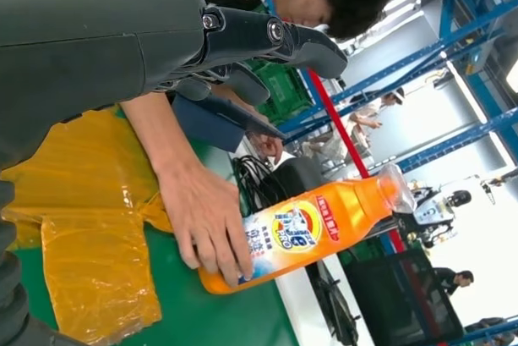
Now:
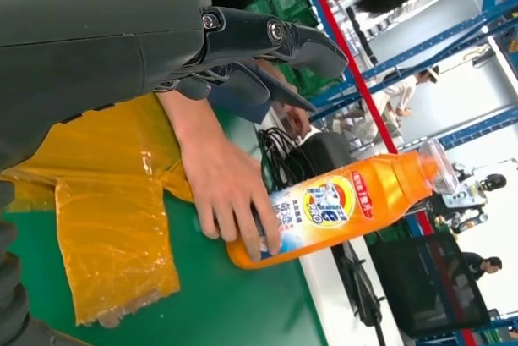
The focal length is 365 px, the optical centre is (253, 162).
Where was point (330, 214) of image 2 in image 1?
[299, 239]
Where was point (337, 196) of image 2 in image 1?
[304, 221]
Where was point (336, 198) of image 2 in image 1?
[304, 223]
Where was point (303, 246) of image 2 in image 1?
[275, 271]
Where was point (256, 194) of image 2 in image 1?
[230, 220]
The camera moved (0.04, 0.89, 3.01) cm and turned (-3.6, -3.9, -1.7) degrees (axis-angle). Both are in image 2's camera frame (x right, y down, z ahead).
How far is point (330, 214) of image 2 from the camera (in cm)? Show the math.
Same point in image 1: (299, 239)
Lens distortion: small
Corrected for the turn = (299, 239) rotated by (3.6, 3.9, 1.7) degrees = (322, 218)
Disparity in x = 322 - 330 = -8 px, too small to triangulate
Estimated depth ~ 45.3 cm
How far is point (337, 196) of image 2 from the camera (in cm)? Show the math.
Same point in image 1: (304, 221)
Lens distortion: small
Corrected for the turn = (304, 221) rotated by (3.6, 3.9, 1.7) degrees = (328, 200)
Disparity in x = 328 - 337 = -9 px, too small to triangulate
Estimated depth ~ 45.2 cm
